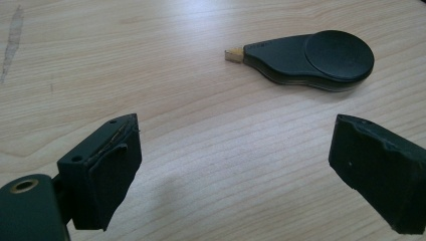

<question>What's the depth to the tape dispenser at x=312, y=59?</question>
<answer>About 15.1 cm</answer>
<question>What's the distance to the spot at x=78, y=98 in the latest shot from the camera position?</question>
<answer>About 15.3 cm</answer>
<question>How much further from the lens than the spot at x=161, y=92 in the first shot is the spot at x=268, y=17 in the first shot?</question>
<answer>About 4.0 cm</answer>
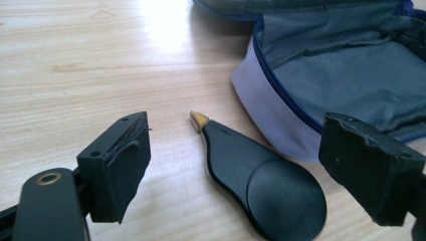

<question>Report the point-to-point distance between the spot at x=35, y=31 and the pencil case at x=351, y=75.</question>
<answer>About 26.9 cm</answer>
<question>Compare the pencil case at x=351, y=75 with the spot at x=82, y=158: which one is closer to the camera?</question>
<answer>The spot at x=82, y=158</answer>
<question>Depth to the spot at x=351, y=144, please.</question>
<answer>About 7.6 cm</answer>
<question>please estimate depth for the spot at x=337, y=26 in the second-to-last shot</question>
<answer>About 19.1 cm</answer>
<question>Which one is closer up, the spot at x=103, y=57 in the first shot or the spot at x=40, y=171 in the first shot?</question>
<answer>The spot at x=40, y=171 in the first shot</answer>
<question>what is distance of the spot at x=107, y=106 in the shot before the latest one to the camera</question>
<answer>About 15.1 cm</answer>
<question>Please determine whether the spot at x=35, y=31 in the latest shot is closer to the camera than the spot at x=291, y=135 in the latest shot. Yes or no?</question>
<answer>No</answer>
